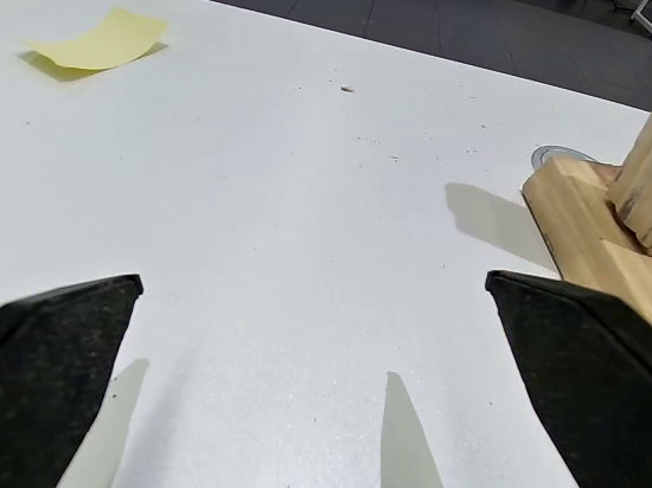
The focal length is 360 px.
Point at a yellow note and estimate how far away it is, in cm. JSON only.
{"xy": [123, 36], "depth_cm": 24.9}
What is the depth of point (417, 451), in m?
0.12
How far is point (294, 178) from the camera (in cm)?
19.5
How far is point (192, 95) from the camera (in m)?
0.23
